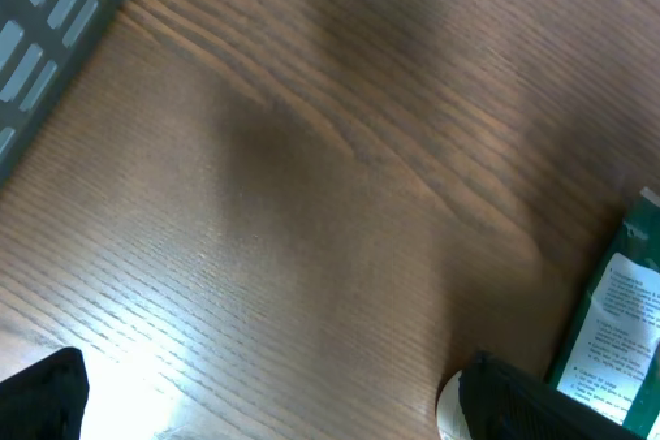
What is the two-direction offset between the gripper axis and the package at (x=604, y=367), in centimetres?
right by 21.1, down by 12.6
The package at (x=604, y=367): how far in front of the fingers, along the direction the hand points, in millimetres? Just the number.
127
